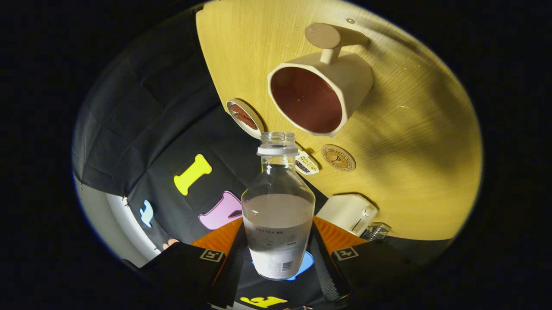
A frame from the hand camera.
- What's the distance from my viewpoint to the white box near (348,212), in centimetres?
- 32.6 centimetres
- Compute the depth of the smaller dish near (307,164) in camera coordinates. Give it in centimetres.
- 42.2 centimetres
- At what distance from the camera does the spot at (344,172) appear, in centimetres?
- 35.2 centimetres
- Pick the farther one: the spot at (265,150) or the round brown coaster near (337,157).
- The round brown coaster near (337,157)
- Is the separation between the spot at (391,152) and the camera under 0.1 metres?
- No
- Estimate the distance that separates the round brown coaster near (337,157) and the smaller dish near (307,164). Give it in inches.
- 4.8 inches
